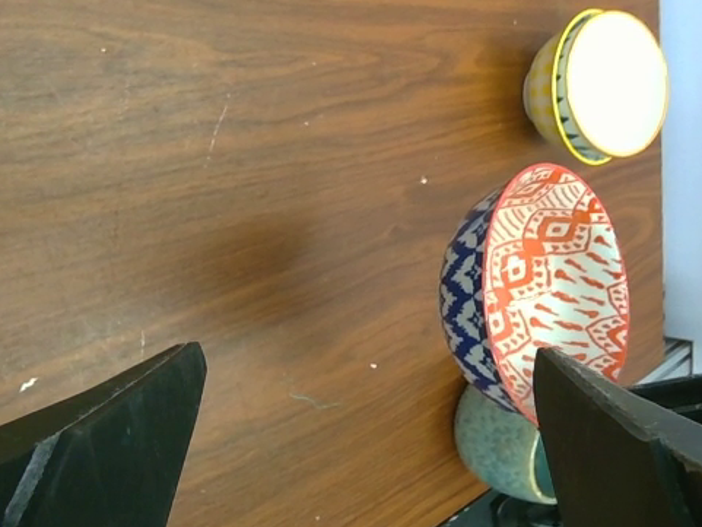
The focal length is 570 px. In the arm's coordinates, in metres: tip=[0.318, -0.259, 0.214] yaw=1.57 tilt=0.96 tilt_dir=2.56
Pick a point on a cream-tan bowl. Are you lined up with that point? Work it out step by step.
Cream-tan bowl: at (600, 85)
Where the gripper would land if lowered vertically: (145, 282)
Gap right in the picture ~ 0.313 m
Gap up in the picture ~ 0.137 m
Picture right, in the arm's axes = (cos(yaw), sin(yaw)) = (cos(1.57), sin(1.57)) = (0.001, 1.000)
Picture up, in the arm's axes = (-sin(yaw), cos(yaw)) = (-1.000, 0.001)
Move = gap right * picture right + gap up * picture up = 0.313 * (0.001, 1.000) + 0.137 * (-1.000, 0.001) = (-0.137, 0.313) m
New position = tip + move = (0.318, -0.259) + (-0.137, 0.313) = (0.181, 0.054) m
Distance to move = sqrt((-0.137)**2 + 0.313**2) = 0.342 m
Lined up (within 0.02 m)? 0.342 >= 0.02, so no
